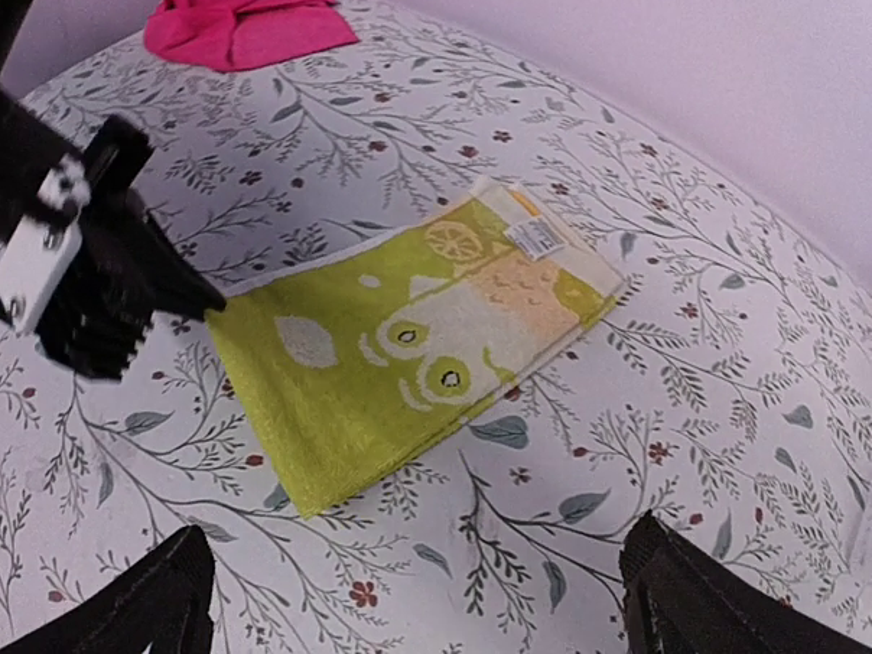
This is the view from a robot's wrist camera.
Prompt: does the gripper need to shift left to line up with the yellow-green terry towel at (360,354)
Reply YES or NO.
Response: YES

Prompt: How far is the white label at (533,236) in front of your fingers, counting only the gripper's forward direction? Measure in cm. Reply in plain English.
Response: Close to 26.5 centimeters.

Prompt: How far apart sideways are the gripper tips and the white label at (533,236), and in what direction? Measure in cm. Reply in plain English.
Response: Roughly 8.6 centimeters right for the white label at (533,236).

Prompt: What distance along the pointing axis separates the jaws from the yellow-green terry towel? Measure in cm. Reply in plain English.
Response: Around 17.8 centimeters to go.

